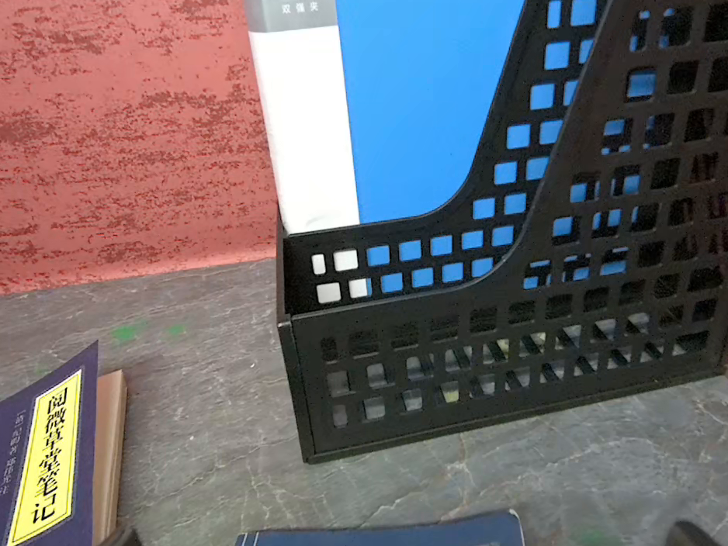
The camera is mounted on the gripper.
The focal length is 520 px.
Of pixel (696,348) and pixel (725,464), pixel (696,348) is higher.
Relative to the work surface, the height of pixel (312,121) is fifteen centimetres.
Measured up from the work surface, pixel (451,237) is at seven centimetres.
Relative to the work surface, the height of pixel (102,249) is two centimetres.
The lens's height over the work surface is twenty-three centimetres.
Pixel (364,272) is six centimetres above the work surface.
